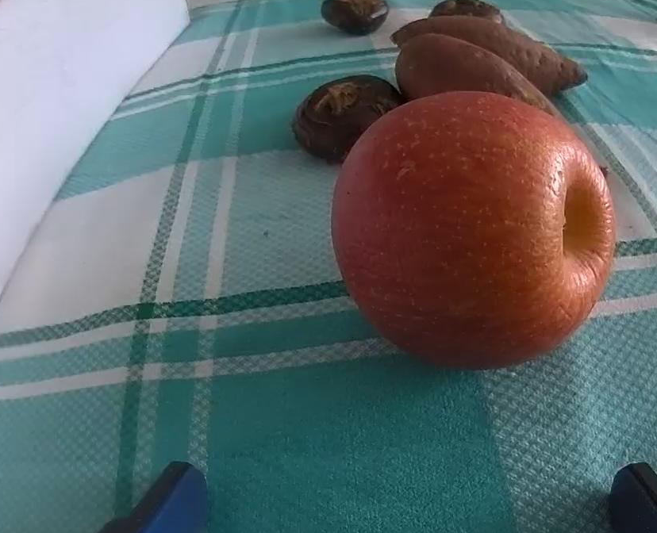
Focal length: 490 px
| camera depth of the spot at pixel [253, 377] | 5.2 in. |
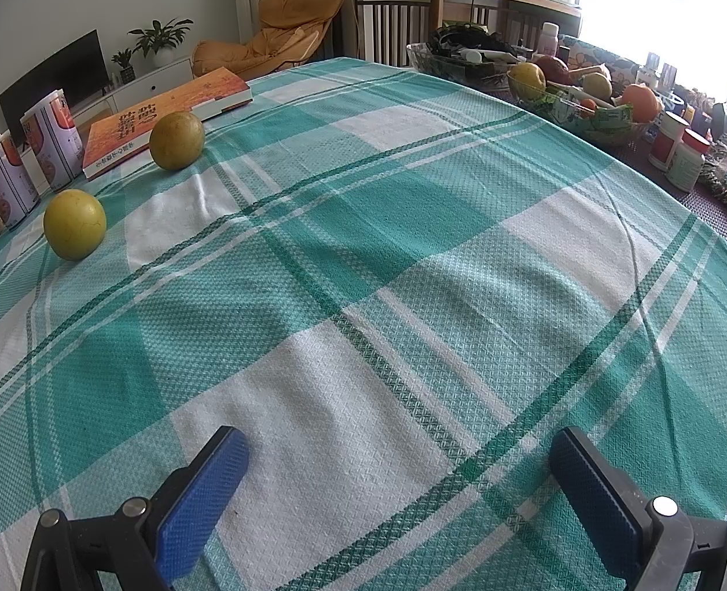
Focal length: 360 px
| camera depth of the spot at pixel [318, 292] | 6.0 in. |
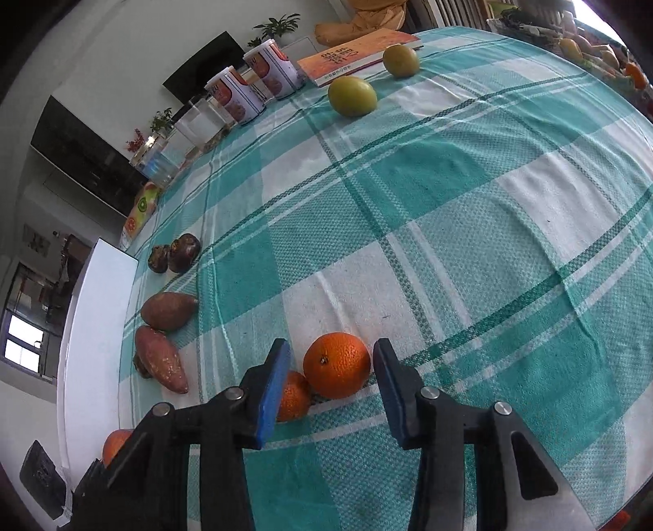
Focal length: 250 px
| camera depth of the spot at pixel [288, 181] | 9.1 in. |
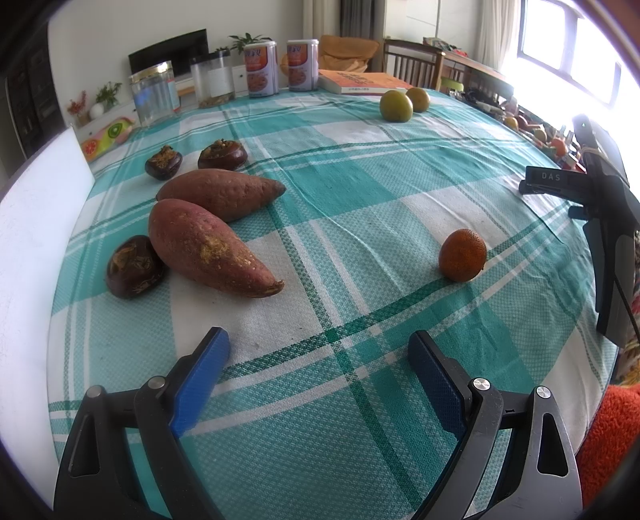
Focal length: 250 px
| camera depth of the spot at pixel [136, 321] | 4.6 in. |
